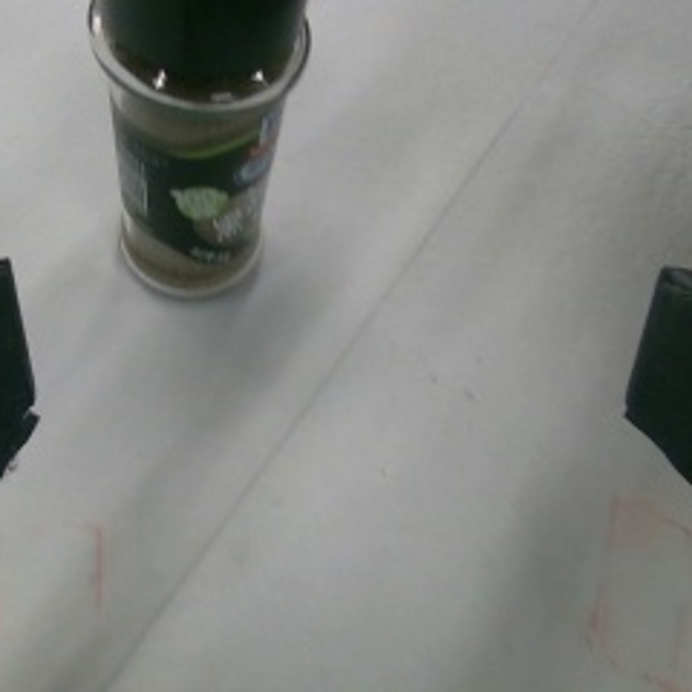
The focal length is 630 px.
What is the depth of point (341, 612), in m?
0.151
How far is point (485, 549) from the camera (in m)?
0.163
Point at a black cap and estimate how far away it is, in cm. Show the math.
Location: (209, 38)
Opposite edges: (113, 40), (292, 40)
Apparent size = 292 - 113 = 179 px
Physical size: about 3.1 cm
Depth = focal length * physical size / apparent size = 630 * 3.1 / 179 = 10.9 cm
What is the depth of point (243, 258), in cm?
17.4
